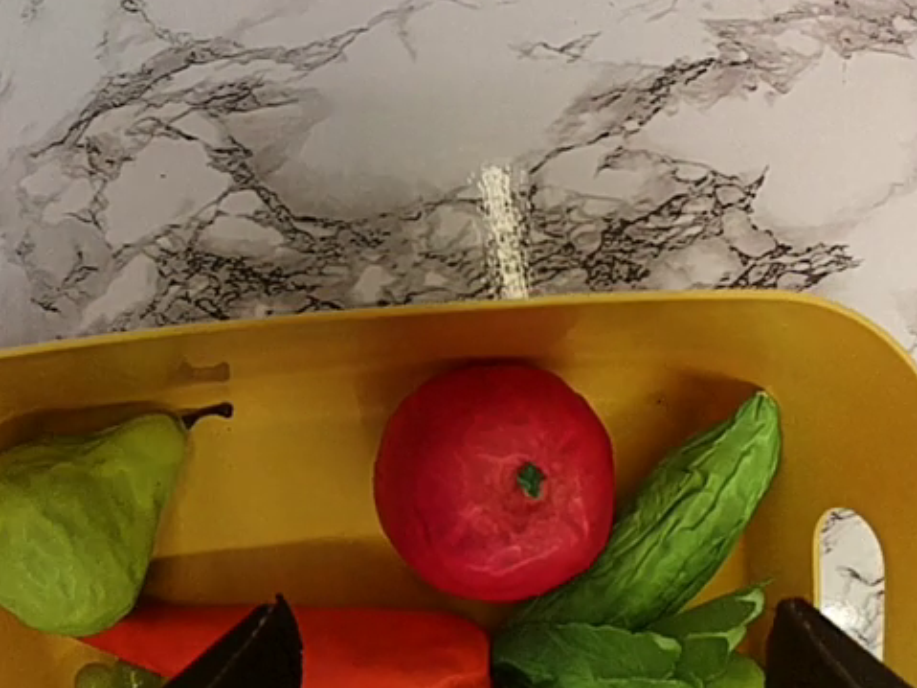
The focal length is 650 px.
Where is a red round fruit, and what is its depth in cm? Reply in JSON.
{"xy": [494, 483], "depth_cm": 16.2}
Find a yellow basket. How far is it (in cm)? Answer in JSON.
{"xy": [272, 514], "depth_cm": 21.5}
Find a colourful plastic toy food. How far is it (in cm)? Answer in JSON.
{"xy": [64, 512], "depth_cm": 15.4}
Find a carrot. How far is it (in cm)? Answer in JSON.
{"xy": [383, 667], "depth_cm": 17.3}
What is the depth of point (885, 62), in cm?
27.0
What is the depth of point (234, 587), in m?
0.210
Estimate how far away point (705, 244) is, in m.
0.248
